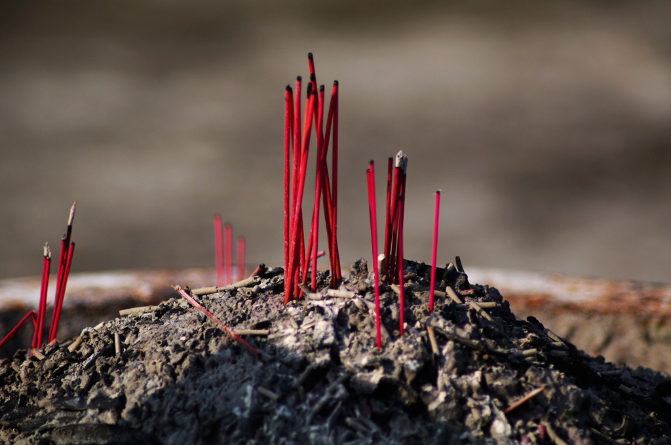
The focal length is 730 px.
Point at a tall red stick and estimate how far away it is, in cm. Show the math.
Position in the image: (335, 183)
Edge pixels: (335, 80), (335, 283)
Apparent size = 283 - 80 = 203 px
True size ~ 7.3 cm
Distance = focal length * true size / apparent size = 730 * 7.3 / 203 = 26.3 cm
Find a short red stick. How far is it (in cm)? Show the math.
Position in the image: (287, 176)
Edge pixels: (284, 279), (288, 86)
Apparent size = sqrt((288 - 284)**2 + (279 - 86)**2) = 193 px
True size ~ 6.5 cm
Distance = focal length * true size / apparent size = 730 * 6.5 / 193 = 24.6 cm
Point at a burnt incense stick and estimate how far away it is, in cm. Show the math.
Position in the image: (299, 199)
Edge pixels: (286, 302), (308, 84)
Apparent size = sqrt((308 - 286)**2 + (302 - 84)**2) = 219 px
True size ~ 7.5 cm
Distance = focal length * true size / apparent size = 730 * 7.5 / 219 = 25.0 cm
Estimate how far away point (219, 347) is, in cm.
24.2
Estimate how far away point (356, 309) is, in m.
0.246
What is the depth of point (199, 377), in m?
0.234
